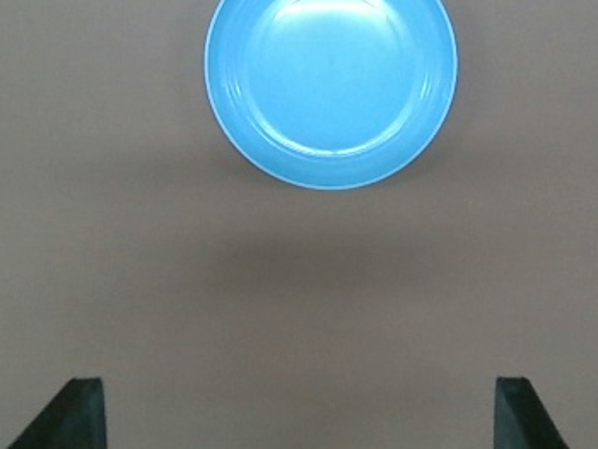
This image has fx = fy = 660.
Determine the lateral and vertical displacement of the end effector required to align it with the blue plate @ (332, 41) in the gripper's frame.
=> Right: 0.0 in / up: 4.3 in.
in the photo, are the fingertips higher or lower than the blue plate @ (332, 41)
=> Lower.
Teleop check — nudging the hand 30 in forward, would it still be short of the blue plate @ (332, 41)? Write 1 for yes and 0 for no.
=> 0
